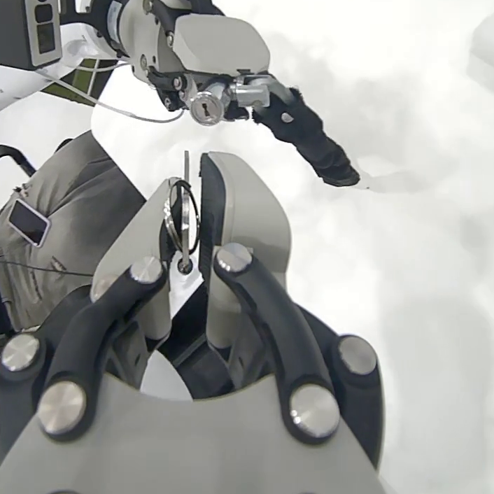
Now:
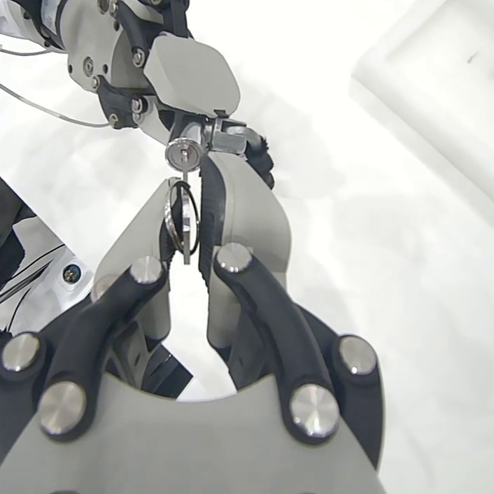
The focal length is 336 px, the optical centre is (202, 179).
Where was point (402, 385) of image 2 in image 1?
out of view
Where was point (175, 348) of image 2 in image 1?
hidden
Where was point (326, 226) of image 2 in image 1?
[438, 222]
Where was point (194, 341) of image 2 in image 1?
hidden
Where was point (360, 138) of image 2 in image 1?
[479, 122]
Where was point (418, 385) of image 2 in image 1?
out of view
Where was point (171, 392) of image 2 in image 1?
hidden
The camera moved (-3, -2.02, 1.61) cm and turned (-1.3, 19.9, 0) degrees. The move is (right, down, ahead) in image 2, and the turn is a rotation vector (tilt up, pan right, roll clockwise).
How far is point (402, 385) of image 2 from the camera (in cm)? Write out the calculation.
Same point in image 1: out of view, so can't triangulate
Depth by eye ~ 38.4 cm
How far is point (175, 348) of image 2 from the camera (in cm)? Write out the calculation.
Same point in image 1: hidden, so can't triangulate
Depth by eye ~ 45.5 cm
